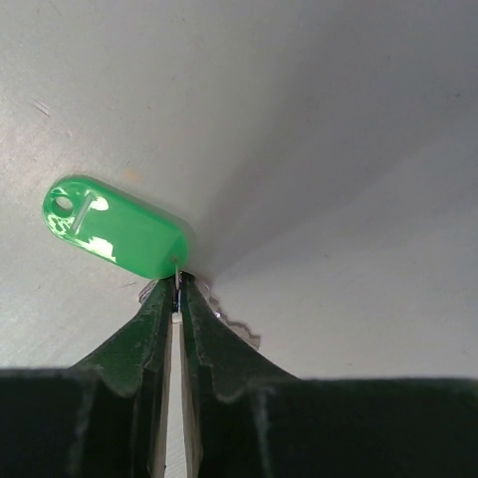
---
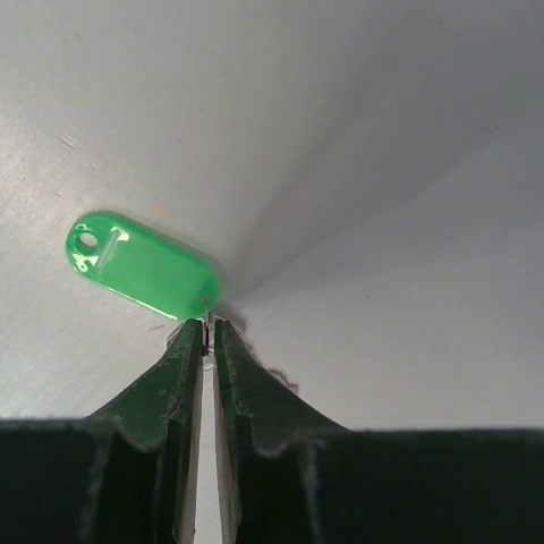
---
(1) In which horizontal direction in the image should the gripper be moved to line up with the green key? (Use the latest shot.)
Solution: left
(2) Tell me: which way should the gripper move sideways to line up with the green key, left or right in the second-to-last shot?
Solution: left
